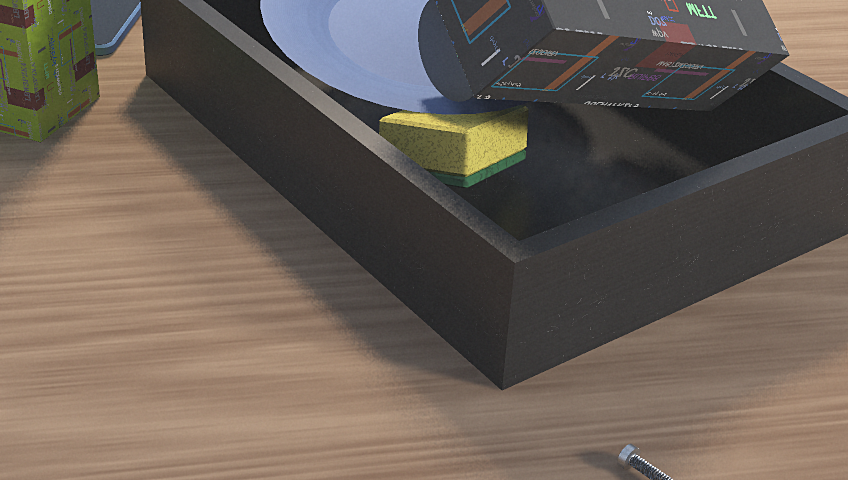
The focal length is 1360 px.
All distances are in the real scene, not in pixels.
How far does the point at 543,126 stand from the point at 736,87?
13.4cm

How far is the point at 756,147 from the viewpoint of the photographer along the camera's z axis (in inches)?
31.86

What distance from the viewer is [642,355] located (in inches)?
26.74

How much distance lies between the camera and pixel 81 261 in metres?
0.724

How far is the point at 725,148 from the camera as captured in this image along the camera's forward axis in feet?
2.725

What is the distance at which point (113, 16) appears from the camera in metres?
0.953

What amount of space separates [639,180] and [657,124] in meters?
0.073

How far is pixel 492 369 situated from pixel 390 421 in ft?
0.190

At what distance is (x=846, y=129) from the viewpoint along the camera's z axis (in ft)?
2.384

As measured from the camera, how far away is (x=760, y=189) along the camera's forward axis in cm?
70.1

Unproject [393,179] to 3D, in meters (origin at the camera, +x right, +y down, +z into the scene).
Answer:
(-0.015, -0.030, 0.676)

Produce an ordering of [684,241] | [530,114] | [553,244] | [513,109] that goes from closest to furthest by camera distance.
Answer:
[553,244], [684,241], [513,109], [530,114]

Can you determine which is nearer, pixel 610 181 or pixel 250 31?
pixel 610 181

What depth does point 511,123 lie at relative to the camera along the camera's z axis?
2.563 feet

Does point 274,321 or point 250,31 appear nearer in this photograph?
point 274,321

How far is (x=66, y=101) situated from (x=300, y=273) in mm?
218

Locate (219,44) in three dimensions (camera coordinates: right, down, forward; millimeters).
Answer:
(-119, -114, 794)
